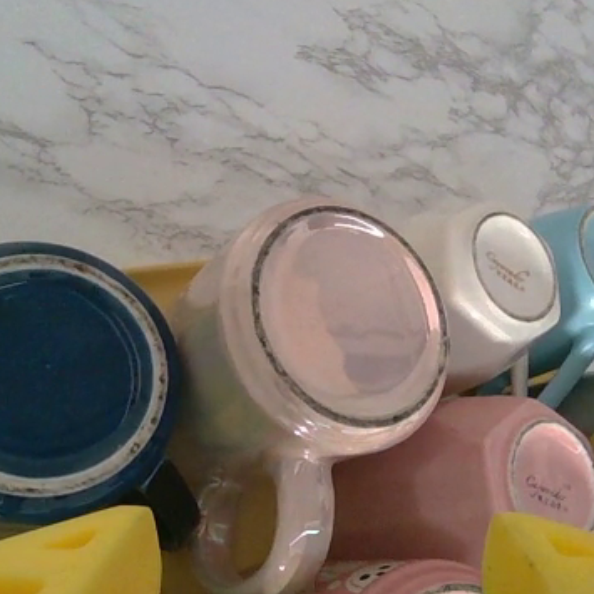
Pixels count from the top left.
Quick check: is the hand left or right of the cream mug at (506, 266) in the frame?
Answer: left
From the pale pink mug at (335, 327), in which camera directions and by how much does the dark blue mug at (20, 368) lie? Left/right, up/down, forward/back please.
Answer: 89 mm to the left, then 12 mm down, then 18 mm back
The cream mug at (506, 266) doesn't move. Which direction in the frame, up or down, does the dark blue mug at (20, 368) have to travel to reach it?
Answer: up
